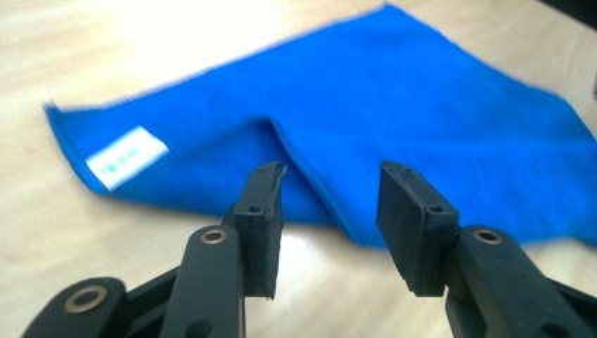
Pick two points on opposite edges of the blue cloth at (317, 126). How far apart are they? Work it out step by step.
Physical span ≈ 34.8 cm
Opposite edges: (54, 130), (582, 123)
Span in pixels = √((582 - 54)² + (130 - 123)²) = 528 px
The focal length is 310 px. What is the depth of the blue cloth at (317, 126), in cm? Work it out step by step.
Distance = focal length · physical span / span in pixels = 310 · 34.8 / 528 = 20.4 cm
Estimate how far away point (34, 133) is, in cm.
15.9
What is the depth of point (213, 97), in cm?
19.1
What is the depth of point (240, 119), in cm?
18.4
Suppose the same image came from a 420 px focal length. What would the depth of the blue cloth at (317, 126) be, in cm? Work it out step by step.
Distance = focal length · physical span / span in pixels = 420 · 34.8 / 528 = 27.7 cm
